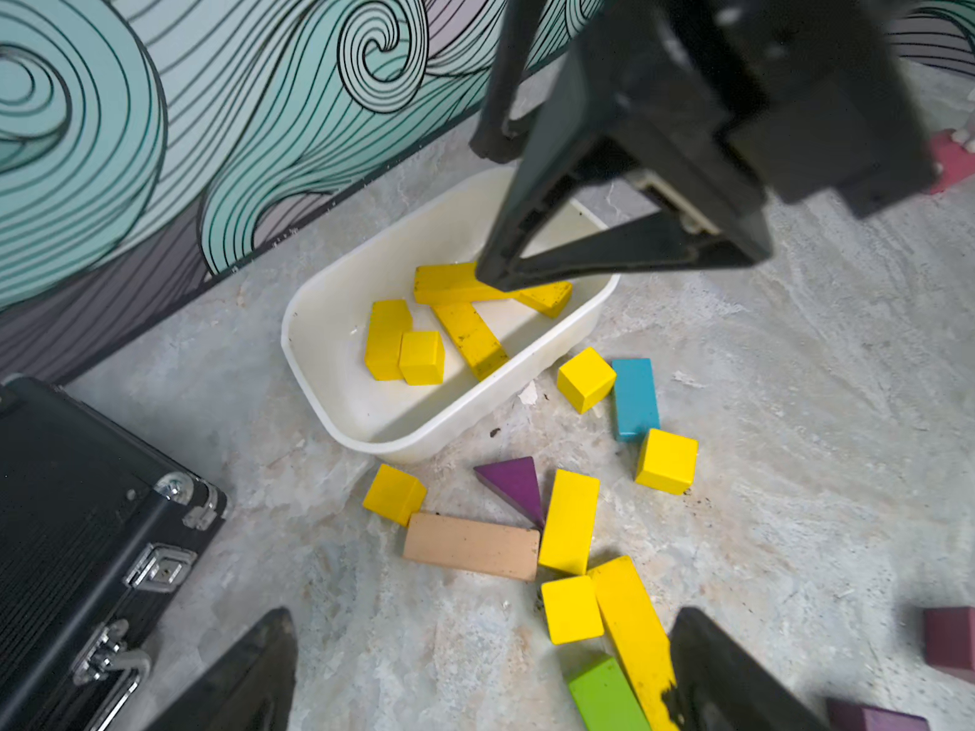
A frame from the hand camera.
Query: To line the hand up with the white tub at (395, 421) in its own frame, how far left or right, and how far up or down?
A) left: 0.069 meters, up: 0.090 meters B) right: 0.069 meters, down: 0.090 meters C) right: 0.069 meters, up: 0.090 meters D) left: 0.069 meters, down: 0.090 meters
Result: D
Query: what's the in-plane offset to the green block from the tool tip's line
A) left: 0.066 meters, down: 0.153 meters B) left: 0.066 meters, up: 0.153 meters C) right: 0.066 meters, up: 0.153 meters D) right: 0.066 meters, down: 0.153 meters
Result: D
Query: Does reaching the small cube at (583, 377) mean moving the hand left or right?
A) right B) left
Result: A
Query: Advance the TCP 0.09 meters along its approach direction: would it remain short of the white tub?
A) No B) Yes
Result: B
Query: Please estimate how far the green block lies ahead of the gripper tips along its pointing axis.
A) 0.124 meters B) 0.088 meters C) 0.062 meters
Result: C
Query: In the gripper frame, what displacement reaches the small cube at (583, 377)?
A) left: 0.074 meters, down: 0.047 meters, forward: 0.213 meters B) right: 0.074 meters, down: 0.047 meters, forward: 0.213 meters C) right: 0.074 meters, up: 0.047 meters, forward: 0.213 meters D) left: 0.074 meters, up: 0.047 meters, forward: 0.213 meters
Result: B
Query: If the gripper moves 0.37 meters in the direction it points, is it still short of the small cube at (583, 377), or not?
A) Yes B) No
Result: B
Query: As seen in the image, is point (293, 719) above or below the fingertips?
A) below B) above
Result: A
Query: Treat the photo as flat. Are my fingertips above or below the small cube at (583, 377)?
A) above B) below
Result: B
